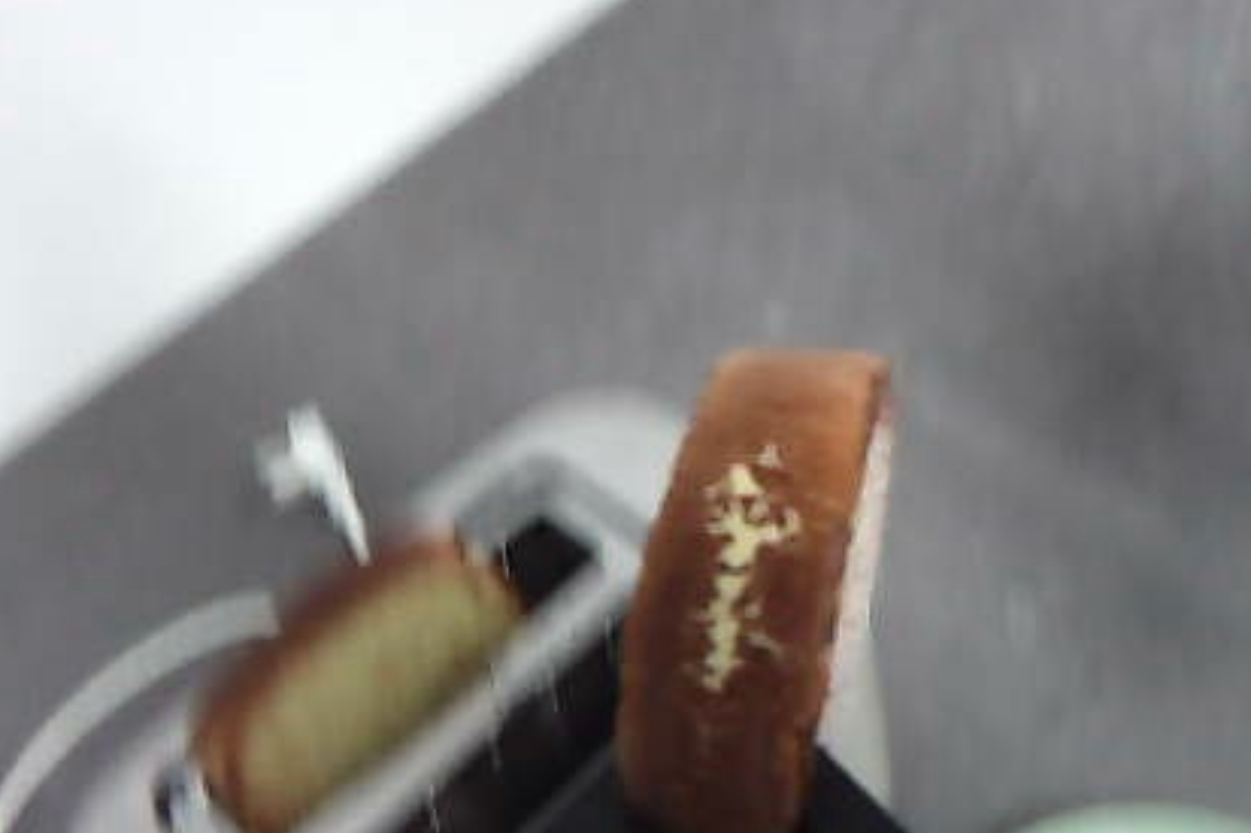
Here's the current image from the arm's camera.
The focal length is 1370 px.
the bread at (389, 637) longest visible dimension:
4.0 inches
